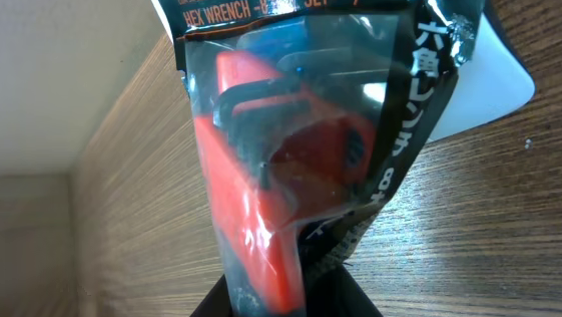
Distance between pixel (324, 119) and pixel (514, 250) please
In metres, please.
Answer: 0.085 metres.
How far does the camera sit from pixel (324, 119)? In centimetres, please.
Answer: 6.7 centimetres.
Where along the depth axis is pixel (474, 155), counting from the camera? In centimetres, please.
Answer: 11.1 centimetres.
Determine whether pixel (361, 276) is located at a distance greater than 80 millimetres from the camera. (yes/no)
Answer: Yes.
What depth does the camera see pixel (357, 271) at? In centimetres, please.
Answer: 14.9 centimetres.
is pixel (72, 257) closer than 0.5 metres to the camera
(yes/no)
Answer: No.
